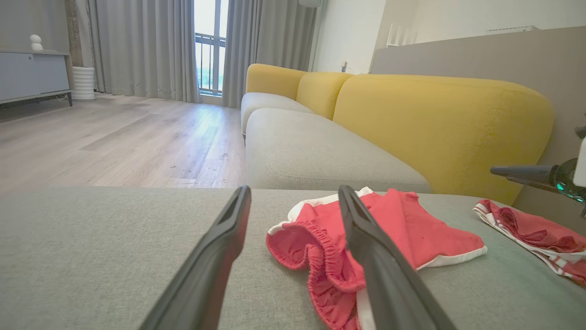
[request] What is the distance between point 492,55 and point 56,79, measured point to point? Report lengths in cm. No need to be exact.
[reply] About 313 centimetres.
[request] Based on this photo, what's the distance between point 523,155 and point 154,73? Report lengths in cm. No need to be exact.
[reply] About 386 centimetres.
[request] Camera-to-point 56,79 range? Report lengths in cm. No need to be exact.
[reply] About 189 centimetres.
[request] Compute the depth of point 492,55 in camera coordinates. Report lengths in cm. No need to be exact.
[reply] About 89 centimetres.
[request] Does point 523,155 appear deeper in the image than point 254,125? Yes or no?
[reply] No.
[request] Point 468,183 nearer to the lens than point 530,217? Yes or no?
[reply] No.
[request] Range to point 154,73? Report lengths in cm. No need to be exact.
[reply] About 309 centimetres.
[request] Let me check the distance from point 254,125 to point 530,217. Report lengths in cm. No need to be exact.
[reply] About 105 centimetres.
